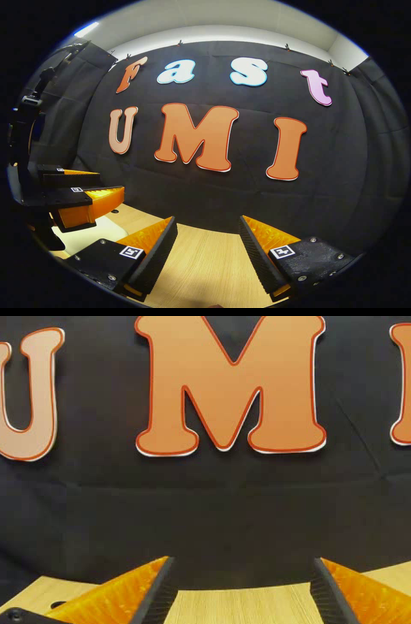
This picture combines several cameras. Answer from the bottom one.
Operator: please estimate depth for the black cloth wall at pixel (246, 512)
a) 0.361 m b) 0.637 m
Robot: b
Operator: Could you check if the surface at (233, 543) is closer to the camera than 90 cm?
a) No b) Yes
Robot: b
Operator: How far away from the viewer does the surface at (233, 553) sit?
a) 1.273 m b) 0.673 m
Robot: b
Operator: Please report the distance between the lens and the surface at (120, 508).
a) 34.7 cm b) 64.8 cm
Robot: b
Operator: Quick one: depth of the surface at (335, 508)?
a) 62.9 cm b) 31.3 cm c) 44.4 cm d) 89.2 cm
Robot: a
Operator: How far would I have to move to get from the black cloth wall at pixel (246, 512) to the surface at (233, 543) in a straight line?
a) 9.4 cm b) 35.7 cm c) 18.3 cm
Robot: a
